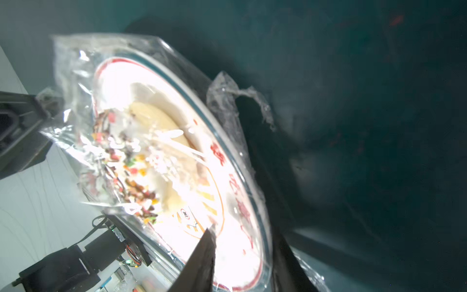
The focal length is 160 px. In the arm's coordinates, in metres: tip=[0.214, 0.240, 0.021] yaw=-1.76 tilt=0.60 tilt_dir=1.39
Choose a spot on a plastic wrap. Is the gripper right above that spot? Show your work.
Plastic wrap: pixel (167, 171)
Going straight down, the gripper lands at: (254, 221)
Error right in the picture ≈ -0.051 m
Error up in the picture ≈ 0.027 m
Picture right, in the arm's axes = (cos(yaw), sin(yaw)) = (cos(-1.76), sin(-1.76)) = (-0.188, -0.982)
Picture up, in the arm's axes = (-sin(yaw), cos(yaw)) = (0.982, -0.188)
Move = error right * picture right + error up * picture up = -0.051 * (-0.188, -0.982) + 0.027 * (0.982, -0.188) = (0.036, 0.045) m
New position = tip + move = (0.214, 0.240) + (0.036, 0.045) = (0.250, 0.285) m
Length of the move = sqrt(0.036^2 + 0.045^2) = 0.058 m
Lined up (within 0.02 m)? 0.058 >= 0.02, so no
